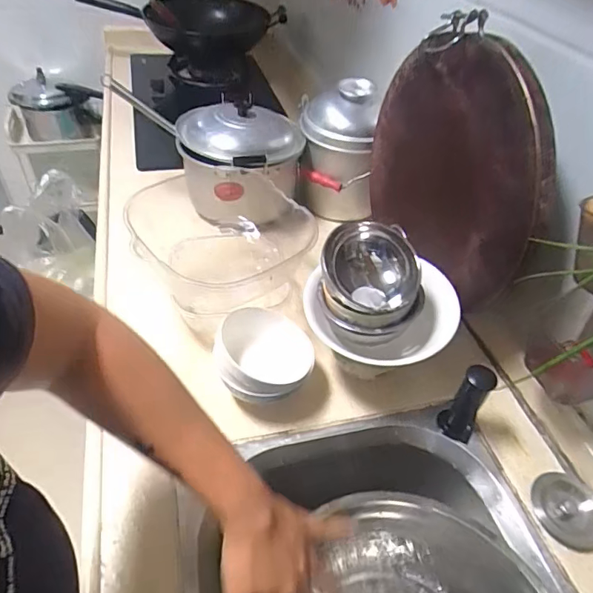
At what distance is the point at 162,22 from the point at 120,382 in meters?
1.533

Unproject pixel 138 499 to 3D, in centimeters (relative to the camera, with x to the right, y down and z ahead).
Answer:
(-17.2, 22.1, 51.0)

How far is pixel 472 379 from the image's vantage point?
0.570 m

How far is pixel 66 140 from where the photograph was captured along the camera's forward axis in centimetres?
172.6

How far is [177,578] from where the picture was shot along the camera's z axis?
481 mm

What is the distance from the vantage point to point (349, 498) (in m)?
0.504

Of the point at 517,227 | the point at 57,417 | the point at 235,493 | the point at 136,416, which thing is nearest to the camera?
the point at 136,416

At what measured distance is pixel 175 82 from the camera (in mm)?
1586

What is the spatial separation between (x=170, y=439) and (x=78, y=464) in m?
0.193

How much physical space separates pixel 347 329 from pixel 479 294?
0.193m

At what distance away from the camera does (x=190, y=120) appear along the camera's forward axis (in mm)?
947

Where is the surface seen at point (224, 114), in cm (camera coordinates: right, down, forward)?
(-14.0, -35.6, 91.5)

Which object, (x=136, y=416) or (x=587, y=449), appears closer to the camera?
(x=136, y=416)

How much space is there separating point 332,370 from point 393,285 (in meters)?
0.173

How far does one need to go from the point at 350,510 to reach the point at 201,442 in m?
0.210

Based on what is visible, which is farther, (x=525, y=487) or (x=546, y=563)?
(x=525, y=487)

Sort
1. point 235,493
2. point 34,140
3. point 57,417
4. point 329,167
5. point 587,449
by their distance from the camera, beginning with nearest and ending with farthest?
point 235,493 < point 57,417 < point 587,449 < point 329,167 < point 34,140

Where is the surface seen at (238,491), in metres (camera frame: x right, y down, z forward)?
(-0.050, 0.168, 0.401)

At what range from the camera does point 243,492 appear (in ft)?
1.332

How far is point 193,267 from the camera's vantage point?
28.02 inches

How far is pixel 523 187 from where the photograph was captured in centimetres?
52.1

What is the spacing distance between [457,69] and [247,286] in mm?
401
